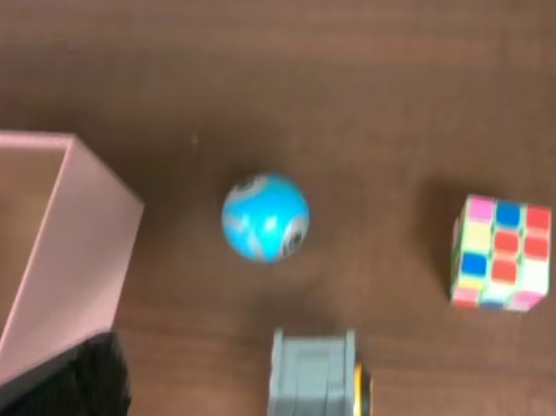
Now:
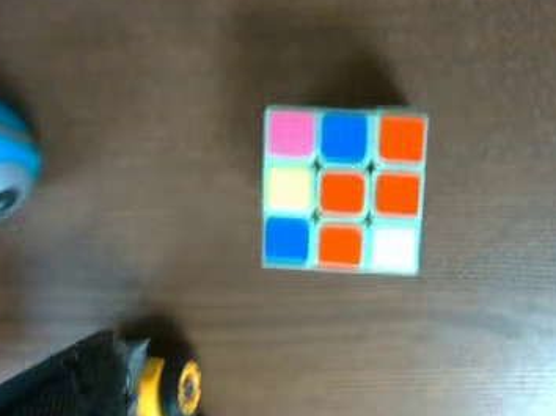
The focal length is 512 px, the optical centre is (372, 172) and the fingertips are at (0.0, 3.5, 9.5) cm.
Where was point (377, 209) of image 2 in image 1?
[525, 253]
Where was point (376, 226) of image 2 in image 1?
[524, 263]
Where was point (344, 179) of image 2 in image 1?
[507, 235]
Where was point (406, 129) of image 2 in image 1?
[539, 214]
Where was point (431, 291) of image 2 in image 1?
[540, 357]
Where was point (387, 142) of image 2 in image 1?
[530, 218]
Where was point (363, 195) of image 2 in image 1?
[517, 245]
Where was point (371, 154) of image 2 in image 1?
[522, 223]
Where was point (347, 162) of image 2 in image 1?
[509, 226]
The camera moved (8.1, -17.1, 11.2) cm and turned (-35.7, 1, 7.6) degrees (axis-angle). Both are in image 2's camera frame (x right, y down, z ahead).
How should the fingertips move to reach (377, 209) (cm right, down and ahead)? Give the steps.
Same point in image 1: (525, 253)
Lens distortion: small
With the camera's turn undone = (525, 253) rotated by (35.7, -1, -7.6) degrees = (520, -109)
Shift in y = -109 - 209 = -318 px
Pixels from centre = -109 - 172 = -281 px
Depth = (focal length · move down - pixels from centre · move ahead) / shift = (512 · (-17.1) - (-281) · 11.2) / (-318) = (-8755.2 - (-3147.2)) / (-318) = -5608 / (-318) = 17.6 cm
Right of the camera = (x - centre x) · depth / focal length = (377 - 372) · 17.6 / 512 = 0.2 cm
Down from the camera = (y - centre y) · depth / focal length = (209 - 172) · 17.6 / 512 = 1.3 cm
From the fingertips = (right, down, depth) - fingertips = (0.2, 1.3, 17.6) - (0.0, 3.5, 9.5) = (0.2, -2.2, 8.1) cm
Is that point where the fingertips would close? no
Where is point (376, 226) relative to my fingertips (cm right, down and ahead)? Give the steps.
Same point in image 1: (524, 263)
Lens distortion: small
With the camera's turn undone = (524, 263) rotated by (35.7, -1, -7.6) degrees = (518, -96)
Shift in y = -96 - 226 = -322 px
Pixels from centre = -96 - 172 = -268 px
Depth = (focal length · move down - pixels from centre · move ahead) / shift = (512 · (-17.1) - (-268) · 11.2) / (-322) = (-8755.2 - (-3001.6)) / (-322) = -5753.6 / (-322) = 17.9 cm
Right of the camera = (x - centre x) · depth / focal length = (376 - 372) · 17.9 / 512 = 0.1 cm
Down from the camera = (y - centre y) · depth / focal length = (226 - 172) · 17.9 / 512 = 1.9 cm
From the fingertips = (right, down, depth) - fingertips = (0.1, 1.9, 17.9) - (0.0, 3.5, 9.5) = (0.1, -1.6, 8.4) cm
Is that point where the fingertips would close? no
